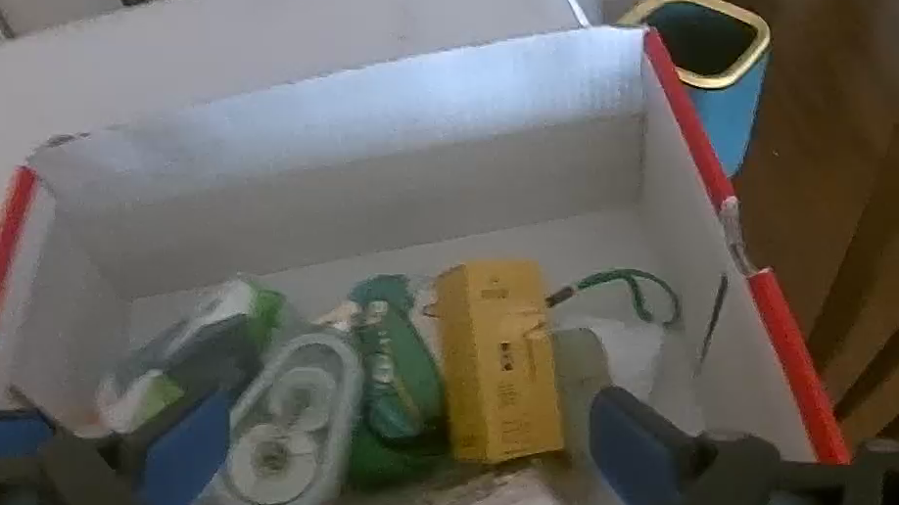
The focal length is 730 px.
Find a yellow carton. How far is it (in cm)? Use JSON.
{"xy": [498, 364], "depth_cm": 24.7}
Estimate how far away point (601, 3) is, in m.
1.364
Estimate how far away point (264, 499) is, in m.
0.242
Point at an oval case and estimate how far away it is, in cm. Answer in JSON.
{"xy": [288, 433], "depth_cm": 26.0}
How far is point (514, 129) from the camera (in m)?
0.310
